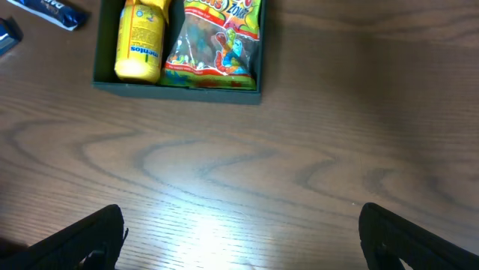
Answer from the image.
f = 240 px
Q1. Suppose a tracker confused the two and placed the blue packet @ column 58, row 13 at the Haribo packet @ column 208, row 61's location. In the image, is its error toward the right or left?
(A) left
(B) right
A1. (B)

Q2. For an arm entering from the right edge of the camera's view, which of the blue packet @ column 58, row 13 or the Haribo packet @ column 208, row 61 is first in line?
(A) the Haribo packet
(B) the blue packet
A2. (A)

